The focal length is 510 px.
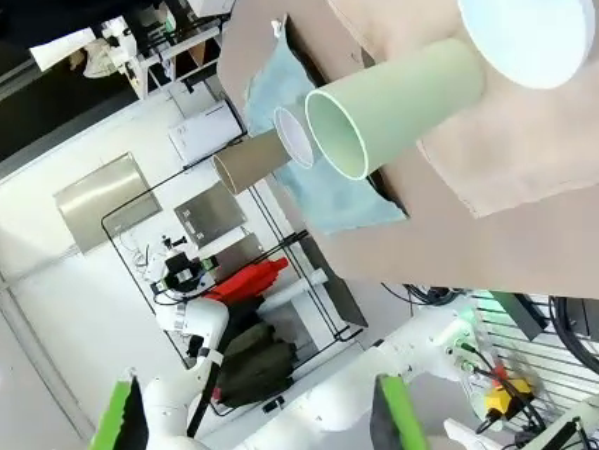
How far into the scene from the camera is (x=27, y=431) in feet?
9.543

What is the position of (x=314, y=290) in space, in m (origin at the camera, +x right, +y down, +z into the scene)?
(0.140, 0.598, 4.671)

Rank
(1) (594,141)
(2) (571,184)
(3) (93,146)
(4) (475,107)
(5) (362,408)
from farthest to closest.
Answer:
1. (3) (93,146)
2. (5) (362,408)
3. (4) (475,107)
4. (2) (571,184)
5. (1) (594,141)

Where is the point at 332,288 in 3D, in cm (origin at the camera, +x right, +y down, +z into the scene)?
(30.2, 57.3, 458.0)

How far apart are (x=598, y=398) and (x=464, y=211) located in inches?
17.99

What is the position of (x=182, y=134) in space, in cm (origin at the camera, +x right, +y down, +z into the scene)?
(-103.6, -82.1, 443.5)

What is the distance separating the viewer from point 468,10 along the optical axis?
1.166 ft

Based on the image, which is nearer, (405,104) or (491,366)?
(405,104)

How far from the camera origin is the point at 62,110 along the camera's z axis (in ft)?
13.885

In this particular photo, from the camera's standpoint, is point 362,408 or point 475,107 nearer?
point 475,107

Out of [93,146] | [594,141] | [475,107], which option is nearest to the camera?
[594,141]

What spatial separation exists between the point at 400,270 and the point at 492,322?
0.843 feet

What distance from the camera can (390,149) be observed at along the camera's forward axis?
41.5 cm

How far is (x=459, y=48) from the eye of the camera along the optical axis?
0.442m

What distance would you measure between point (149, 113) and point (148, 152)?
37.3 centimetres

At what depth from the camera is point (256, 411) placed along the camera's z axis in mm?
4412

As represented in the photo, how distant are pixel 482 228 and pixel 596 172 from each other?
223 mm

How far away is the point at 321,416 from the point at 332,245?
379 millimetres

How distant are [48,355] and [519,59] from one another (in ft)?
14.856

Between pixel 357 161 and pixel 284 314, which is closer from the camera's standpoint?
pixel 357 161

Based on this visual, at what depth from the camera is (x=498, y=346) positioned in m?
0.991

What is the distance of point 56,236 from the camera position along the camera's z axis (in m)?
4.131

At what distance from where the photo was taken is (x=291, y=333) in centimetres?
460.3
